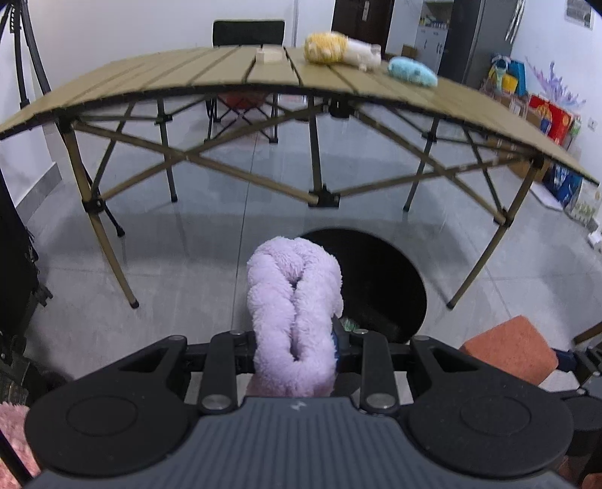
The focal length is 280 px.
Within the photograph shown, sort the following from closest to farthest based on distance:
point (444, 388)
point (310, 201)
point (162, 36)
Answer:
point (444, 388), point (310, 201), point (162, 36)

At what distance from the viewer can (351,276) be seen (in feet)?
1.627

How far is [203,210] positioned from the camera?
84.9cm

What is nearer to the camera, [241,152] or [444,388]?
[444,388]

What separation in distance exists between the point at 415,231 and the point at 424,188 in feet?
1.106

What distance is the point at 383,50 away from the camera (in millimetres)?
3214

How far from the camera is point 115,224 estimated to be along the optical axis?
0.710 meters

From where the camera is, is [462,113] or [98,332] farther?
[98,332]

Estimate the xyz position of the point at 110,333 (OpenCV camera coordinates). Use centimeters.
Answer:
(-43.9, 18.8, 52.5)

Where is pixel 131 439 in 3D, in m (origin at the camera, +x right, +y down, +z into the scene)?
(-0.034, 0.038, 0.040)

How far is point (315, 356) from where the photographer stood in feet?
0.334

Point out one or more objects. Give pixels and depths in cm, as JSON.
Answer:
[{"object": "yellow-and-white plush", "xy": [339, 49], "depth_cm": 36.2}, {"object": "lilac fleece cloth", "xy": [295, 320], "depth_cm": 11.5}, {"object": "olive-tan slatted desk", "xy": [188, 75], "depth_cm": 26.9}, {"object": "light-blue plush", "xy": [412, 72], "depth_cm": 35.7}, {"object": "cream block", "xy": [269, 55], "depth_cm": 36.0}]

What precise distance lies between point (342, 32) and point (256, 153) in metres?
3.342

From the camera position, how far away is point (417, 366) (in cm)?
8.2

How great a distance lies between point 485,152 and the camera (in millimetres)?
1700

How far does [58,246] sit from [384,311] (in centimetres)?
97.3

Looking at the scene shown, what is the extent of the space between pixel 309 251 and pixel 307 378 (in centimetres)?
7.1

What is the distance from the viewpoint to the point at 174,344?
9.0cm
